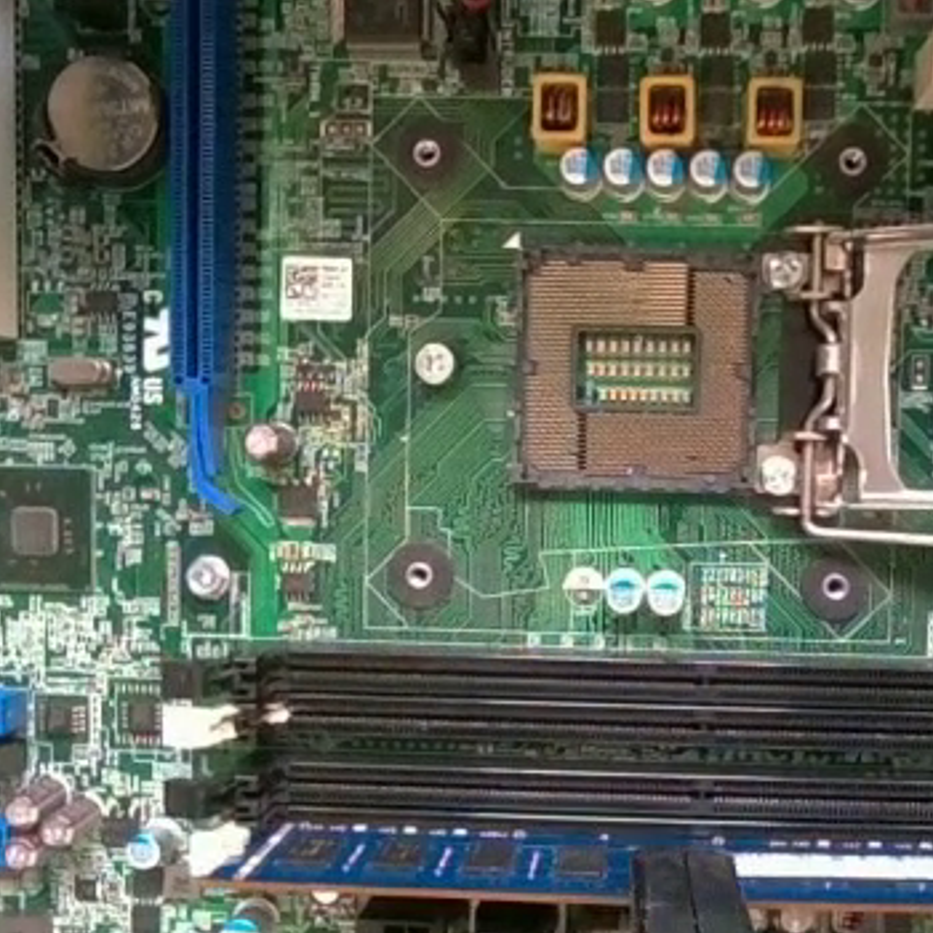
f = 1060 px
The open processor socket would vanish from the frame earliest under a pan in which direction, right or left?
left
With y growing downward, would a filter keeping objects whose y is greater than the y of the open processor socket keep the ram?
yes
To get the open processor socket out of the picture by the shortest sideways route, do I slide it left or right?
right
